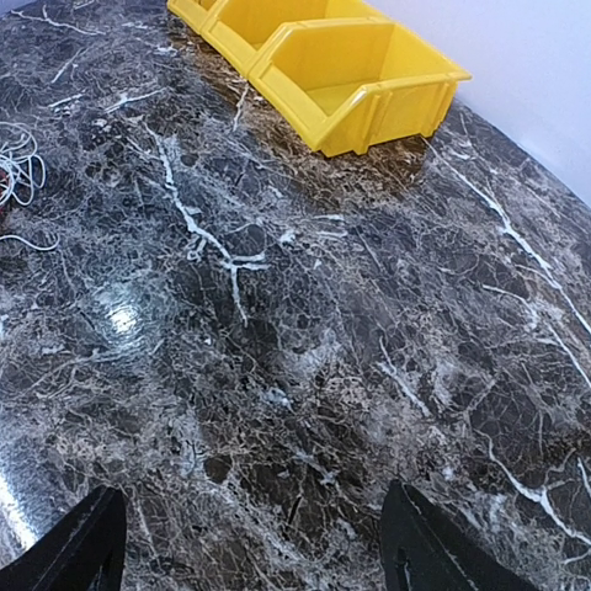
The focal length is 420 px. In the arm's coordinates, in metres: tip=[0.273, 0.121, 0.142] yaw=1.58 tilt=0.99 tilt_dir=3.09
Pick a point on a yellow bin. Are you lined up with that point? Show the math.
Yellow bin: at (294, 58)
Where the gripper would land if lowered straight down: (234, 518)
Error right in the picture ≈ 0.049 m
Error up in the picture ≈ 0.382 m
Picture right, in the arm's axes = (cos(yaw), sin(yaw)) = (cos(1.58), sin(1.58)) = (-0.009, 1.000)
Picture up, in the arm's axes = (-sin(yaw), cos(yaw)) = (-1.000, -0.009)
Move = error right * picture right + error up * picture up = 0.049 * (-0.009, 1.000) + 0.382 * (-1.000, -0.009) = (-0.382, 0.046) m
Target = tip + move = (0.273, 0.121) + (-0.382, 0.046) = (-0.109, 0.167) m
Length of the move = sqrt((-0.382)^2 + 0.046^2) = 0.385 m
Lined up (within 0.02 m)? 0.385 >= 0.02, so no
